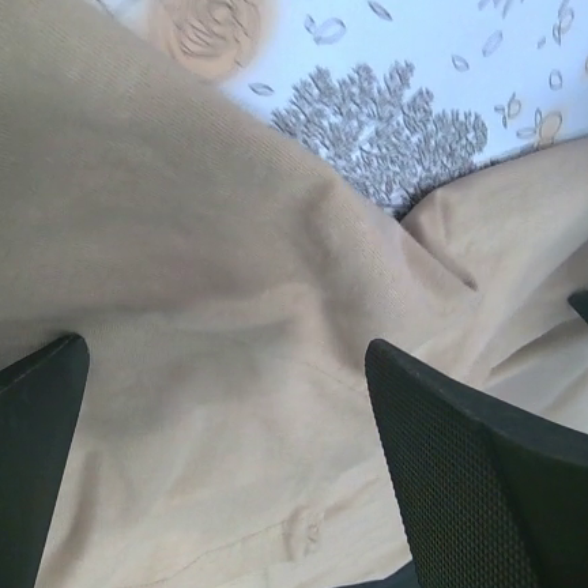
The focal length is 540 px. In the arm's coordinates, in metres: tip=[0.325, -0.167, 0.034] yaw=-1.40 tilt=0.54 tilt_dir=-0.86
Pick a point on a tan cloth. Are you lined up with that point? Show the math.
Tan cloth: at (21, 178)
Going straight down, the gripper lands at: (199, 320)
Gap right in the image ~ -0.039 m
Gap up in the image ~ 0.053 m
Image right, in the arm's axes = (cos(yaw), sin(yaw)) = (cos(-1.40), sin(-1.40)) = (0.170, -0.985)
Image up, in the arm's axes = (-sin(yaw), cos(yaw)) = (0.985, 0.170)
Move = gap right * image right + gap up * image up = -0.039 * (0.170, -0.985) + 0.053 * (0.985, 0.170) = (0.046, 0.047) m
Target = tip + move = (0.325, -0.167) + (0.046, 0.047) = (0.371, -0.120) m
Distance to move = sqrt(0.046**2 + 0.047**2) = 0.066 m
Lined up (within 0.02 m)? 0.066 >= 0.02, so no
